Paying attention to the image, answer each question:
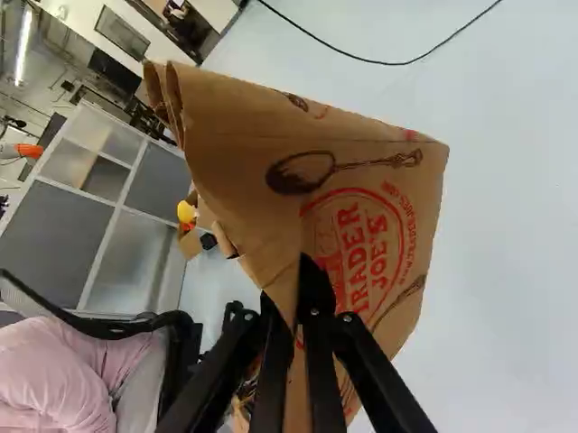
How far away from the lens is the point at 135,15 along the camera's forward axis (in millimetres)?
4709

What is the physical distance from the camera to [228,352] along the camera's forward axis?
0.10 metres

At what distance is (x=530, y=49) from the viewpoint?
0.85 m

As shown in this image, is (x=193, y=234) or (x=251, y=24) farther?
(x=251, y=24)

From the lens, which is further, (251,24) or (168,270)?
(251,24)

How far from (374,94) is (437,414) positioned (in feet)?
5.14

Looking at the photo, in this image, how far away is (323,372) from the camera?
9.5 centimetres

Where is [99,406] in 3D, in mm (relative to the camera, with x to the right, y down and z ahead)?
(-523, 482, 544)

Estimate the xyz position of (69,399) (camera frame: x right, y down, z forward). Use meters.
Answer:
(-0.576, 0.441, 0.510)

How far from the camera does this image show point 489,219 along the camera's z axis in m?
0.74

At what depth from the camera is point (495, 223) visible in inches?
28.71

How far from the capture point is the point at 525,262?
64.5cm

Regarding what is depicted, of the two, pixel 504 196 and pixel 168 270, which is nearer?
pixel 504 196

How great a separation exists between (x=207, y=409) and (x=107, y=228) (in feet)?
6.77

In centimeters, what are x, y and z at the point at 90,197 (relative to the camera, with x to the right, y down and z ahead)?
(-148.5, -20.1, 152.8)

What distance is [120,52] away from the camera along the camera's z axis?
17.457ft

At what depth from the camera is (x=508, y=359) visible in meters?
0.59

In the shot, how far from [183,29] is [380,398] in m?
7.50

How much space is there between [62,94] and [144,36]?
148.77 inches

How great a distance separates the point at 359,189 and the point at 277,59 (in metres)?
3.14

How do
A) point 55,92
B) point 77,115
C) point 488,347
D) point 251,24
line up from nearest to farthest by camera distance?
point 488,347, point 77,115, point 251,24, point 55,92

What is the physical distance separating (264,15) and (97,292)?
15.915 feet

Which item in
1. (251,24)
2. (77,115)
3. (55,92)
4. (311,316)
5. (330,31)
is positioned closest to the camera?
(311,316)
